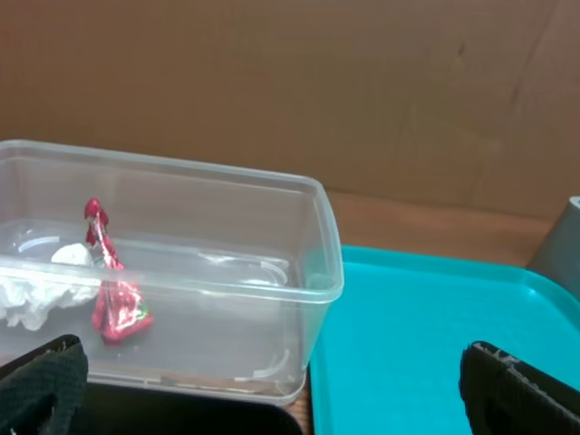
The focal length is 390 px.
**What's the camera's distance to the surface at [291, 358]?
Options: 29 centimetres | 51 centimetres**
29 centimetres

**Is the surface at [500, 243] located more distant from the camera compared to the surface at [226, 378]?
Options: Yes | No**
Yes

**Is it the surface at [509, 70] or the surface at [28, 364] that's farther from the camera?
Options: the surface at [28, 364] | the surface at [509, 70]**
the surface at [509, 70]

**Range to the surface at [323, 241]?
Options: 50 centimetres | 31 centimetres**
31 centimetres

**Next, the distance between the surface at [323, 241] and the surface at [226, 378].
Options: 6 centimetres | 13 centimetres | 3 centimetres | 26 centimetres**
13 centimetres

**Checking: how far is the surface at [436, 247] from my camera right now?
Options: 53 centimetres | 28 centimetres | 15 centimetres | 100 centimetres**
53 centimetres

